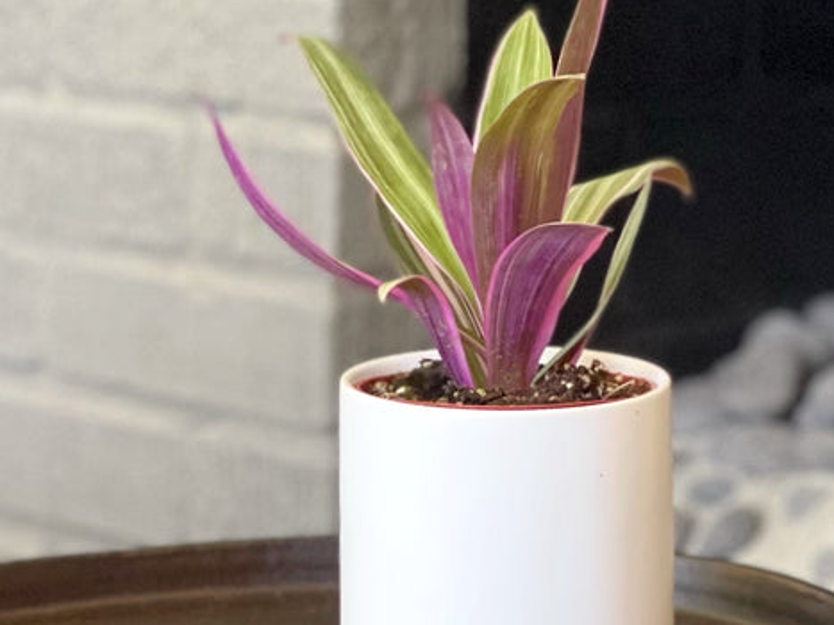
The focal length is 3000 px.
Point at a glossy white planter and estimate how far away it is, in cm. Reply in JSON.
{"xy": [506, 579], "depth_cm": 104.0}
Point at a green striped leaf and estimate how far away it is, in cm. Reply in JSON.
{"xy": [384, 152], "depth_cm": 110.7}
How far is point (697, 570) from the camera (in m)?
1.262
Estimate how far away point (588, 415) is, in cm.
103.9
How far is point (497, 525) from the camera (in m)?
1.038
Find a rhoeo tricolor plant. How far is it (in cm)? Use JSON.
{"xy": [488, 197], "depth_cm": 106.4}
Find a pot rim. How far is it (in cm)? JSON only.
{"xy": [415, 358], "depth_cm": 112.5}
